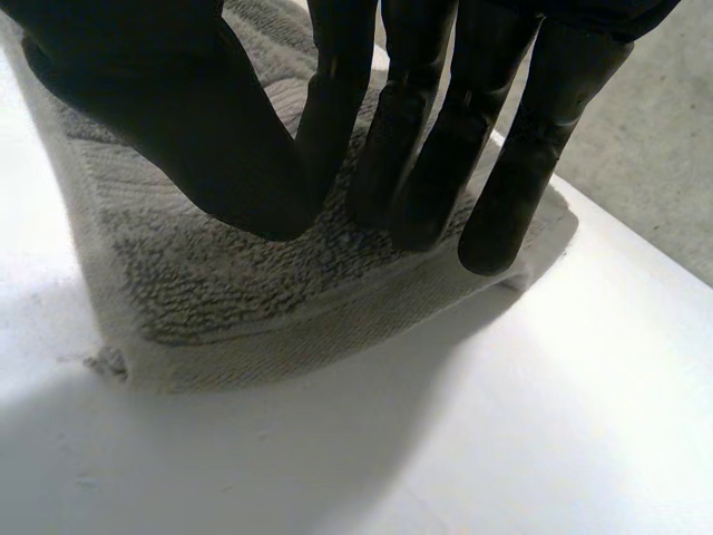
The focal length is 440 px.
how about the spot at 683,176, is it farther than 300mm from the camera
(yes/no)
Yes.
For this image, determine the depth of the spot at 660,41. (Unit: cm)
47.8cm.
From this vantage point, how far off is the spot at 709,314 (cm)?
42.7cm.
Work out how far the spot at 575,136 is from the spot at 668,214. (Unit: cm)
14.2cm.
